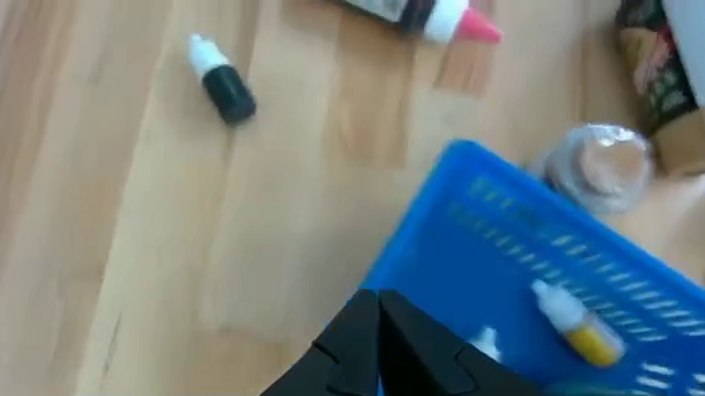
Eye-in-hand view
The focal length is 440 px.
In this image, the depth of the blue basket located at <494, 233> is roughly 20.7 centimetres.
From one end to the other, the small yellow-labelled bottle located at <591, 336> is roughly 5.1 centimetres.
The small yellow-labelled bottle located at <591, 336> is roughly 1.7 centimetres across.
